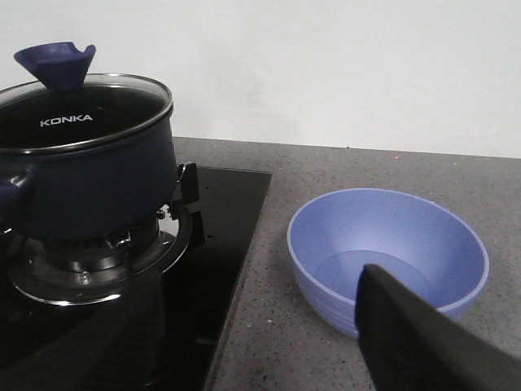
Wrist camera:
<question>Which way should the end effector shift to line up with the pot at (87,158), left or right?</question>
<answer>The answer is left.</answer>
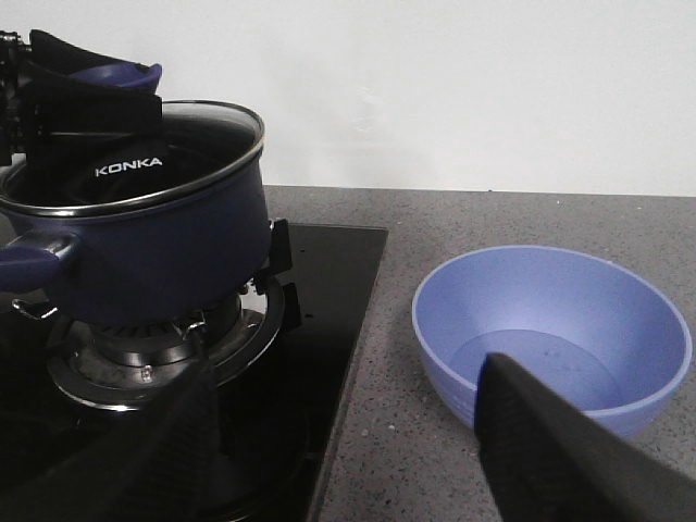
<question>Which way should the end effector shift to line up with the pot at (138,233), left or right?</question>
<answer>The answer is left.</answer>
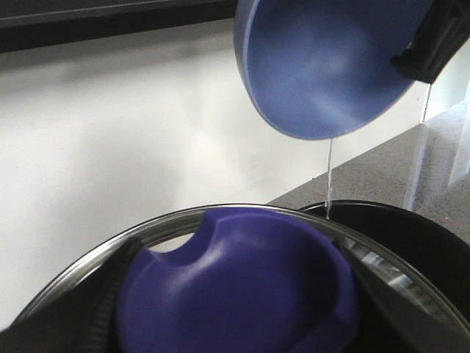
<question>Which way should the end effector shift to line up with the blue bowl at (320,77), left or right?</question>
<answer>The answer is right.</answer>
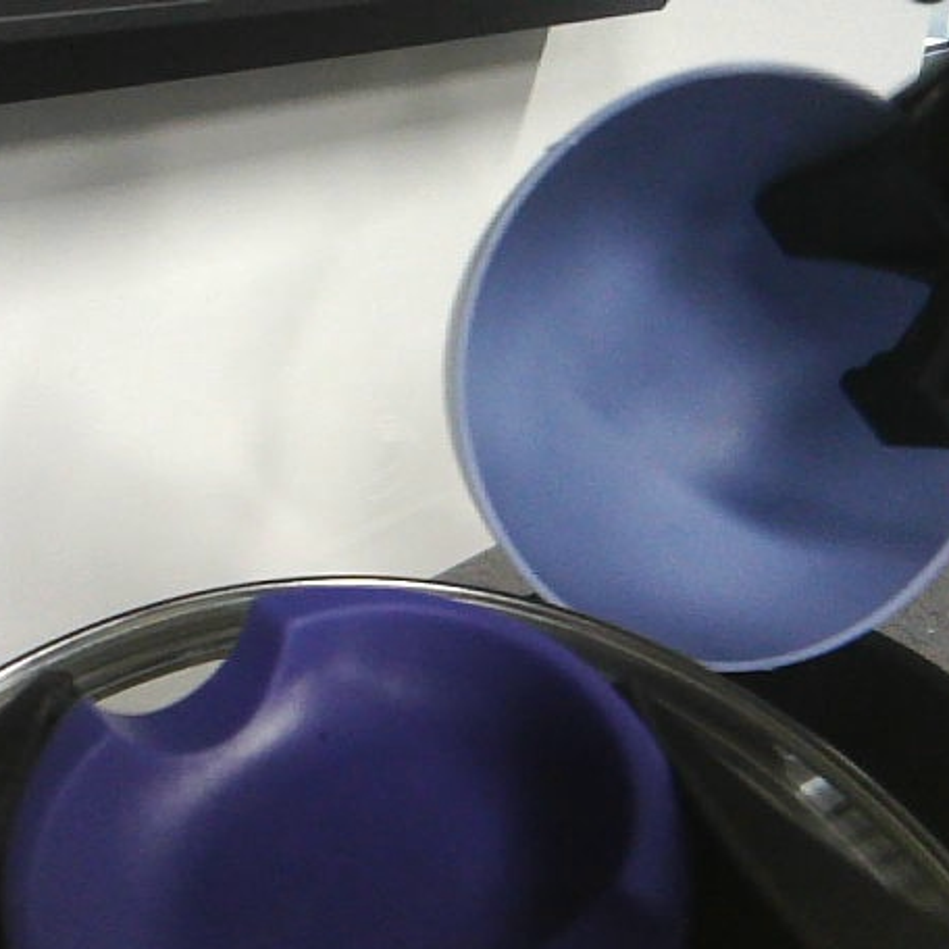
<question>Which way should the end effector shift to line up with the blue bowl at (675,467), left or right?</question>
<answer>The answer is right.</answer>
